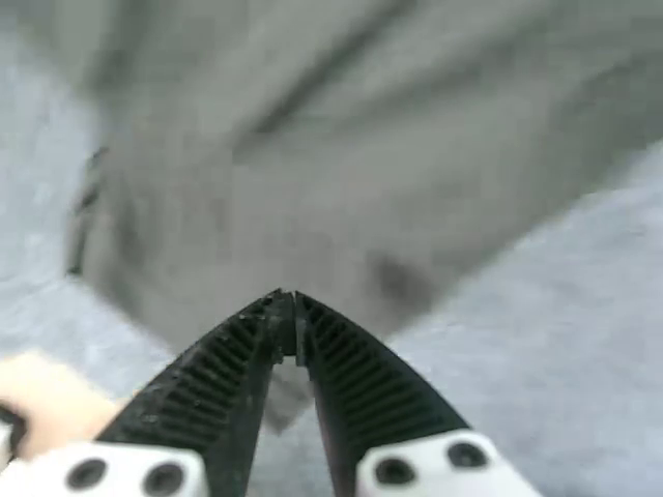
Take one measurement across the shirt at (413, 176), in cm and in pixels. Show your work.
Actual size ≈ 19.1 cm
Edge pixels: (88, 176), (605, 176)
Apparent size = 605 - 88 = 517 px
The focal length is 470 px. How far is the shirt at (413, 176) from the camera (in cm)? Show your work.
Distance from the camera = focal length × actual size / apparent size = 470 × 19.1 / 517 = 17.4 cm
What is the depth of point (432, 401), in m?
0.09
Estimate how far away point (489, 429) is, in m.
0.22
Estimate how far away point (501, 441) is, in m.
0.22
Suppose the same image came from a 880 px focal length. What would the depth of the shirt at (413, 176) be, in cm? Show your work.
Distance from the camera = focal length × actual size / apparent size = 880 × 19.1 / 517 = 32.5 cm
